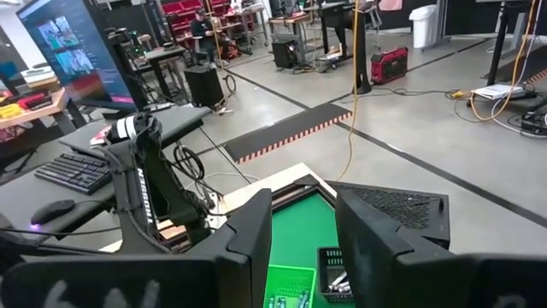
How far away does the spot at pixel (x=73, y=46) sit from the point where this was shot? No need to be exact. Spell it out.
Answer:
One hundred centimetres
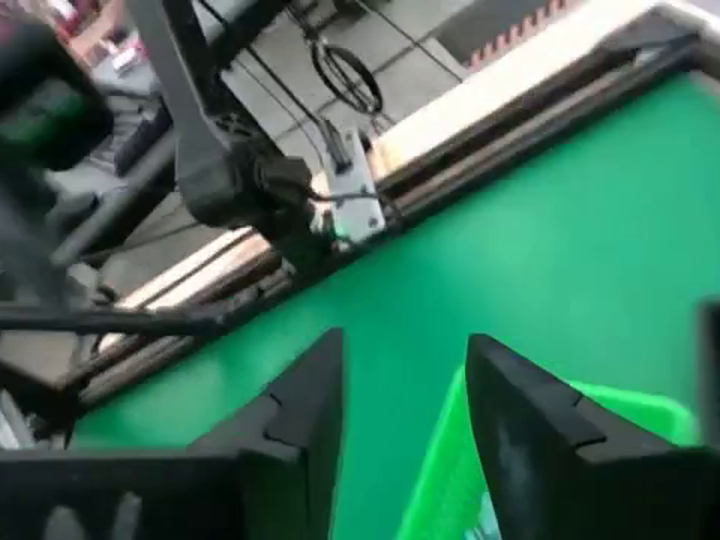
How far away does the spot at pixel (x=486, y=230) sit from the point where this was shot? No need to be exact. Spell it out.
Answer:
Forty-two centimetres
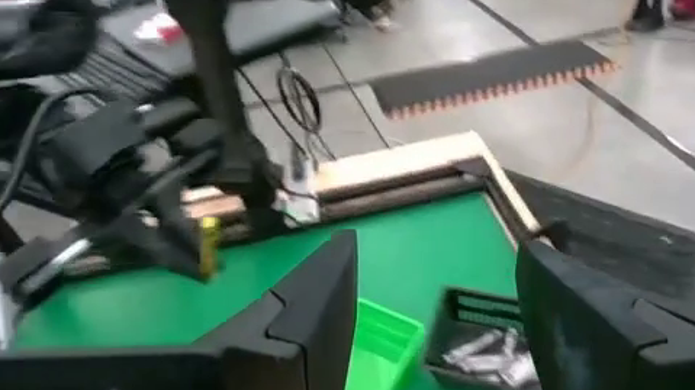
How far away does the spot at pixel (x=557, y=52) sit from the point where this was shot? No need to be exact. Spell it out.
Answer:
Two hundred ninety-two centimetres
